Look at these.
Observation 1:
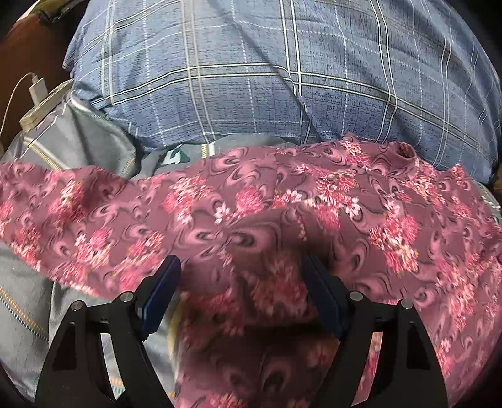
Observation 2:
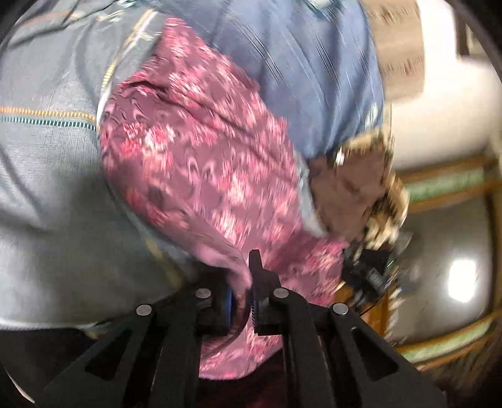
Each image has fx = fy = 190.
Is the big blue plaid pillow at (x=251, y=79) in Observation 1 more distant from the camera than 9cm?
yes

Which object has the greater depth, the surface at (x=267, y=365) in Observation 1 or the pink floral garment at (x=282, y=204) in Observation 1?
pink floral garment at (x=282, y=204) in Observation 1

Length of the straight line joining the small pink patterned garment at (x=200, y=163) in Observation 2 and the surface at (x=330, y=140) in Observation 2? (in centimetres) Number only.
59.9

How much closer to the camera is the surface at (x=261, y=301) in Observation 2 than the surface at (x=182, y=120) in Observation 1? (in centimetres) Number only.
17.1

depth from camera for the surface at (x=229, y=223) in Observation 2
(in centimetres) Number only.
25.7

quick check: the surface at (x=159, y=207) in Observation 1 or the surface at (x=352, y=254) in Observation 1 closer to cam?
surface at (x=352, y=254) in Observation 1

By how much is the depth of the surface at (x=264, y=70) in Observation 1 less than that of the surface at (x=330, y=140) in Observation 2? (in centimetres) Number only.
45.0

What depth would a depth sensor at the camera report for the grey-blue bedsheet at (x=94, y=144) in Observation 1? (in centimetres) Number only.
21.4

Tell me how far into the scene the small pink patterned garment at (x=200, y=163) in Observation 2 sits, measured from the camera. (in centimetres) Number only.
22.0

